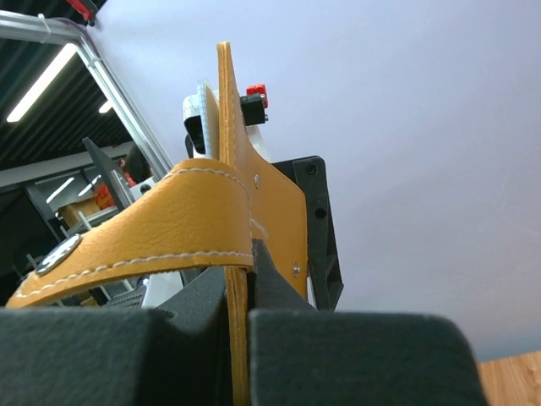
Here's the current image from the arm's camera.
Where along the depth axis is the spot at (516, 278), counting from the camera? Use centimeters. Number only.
59.4
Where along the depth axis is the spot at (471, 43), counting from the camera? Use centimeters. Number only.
52.7
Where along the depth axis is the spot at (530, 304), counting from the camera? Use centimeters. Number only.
59.7
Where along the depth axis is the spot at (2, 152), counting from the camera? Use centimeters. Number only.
348.1
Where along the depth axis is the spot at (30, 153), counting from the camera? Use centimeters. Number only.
384.4
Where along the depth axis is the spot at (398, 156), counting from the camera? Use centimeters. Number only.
60.8
